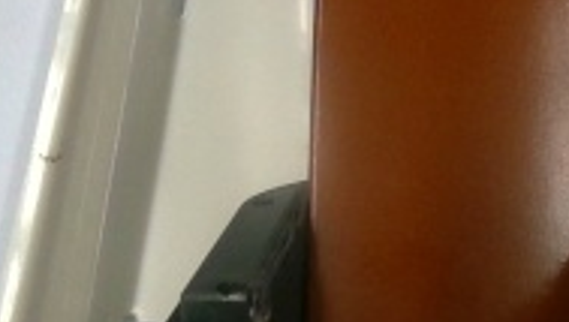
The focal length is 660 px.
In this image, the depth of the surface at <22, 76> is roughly 186 millimetres.
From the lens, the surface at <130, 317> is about 162 millimetres away.
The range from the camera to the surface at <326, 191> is 87 millimetres.
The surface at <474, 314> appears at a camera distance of 79 millimetres.
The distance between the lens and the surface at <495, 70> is 89 millimetres.
